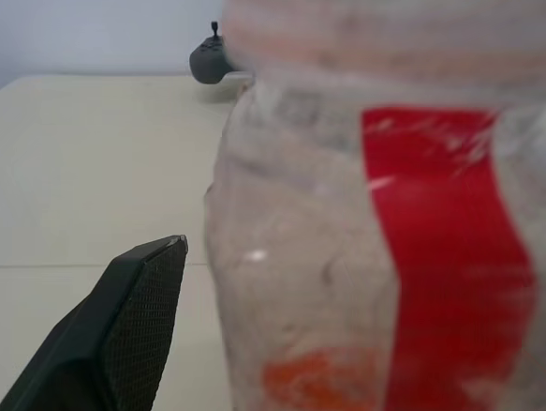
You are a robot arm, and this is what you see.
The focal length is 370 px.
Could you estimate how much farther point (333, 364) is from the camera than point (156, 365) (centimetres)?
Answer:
Roughly 5.4 centimeters.
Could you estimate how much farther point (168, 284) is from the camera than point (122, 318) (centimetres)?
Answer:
Roughly 2.2 centimeters.
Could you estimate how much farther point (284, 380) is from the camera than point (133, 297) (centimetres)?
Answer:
Roughly 5.8 centimeters.
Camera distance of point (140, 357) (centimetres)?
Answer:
About 6.9 centimeters from the camera.
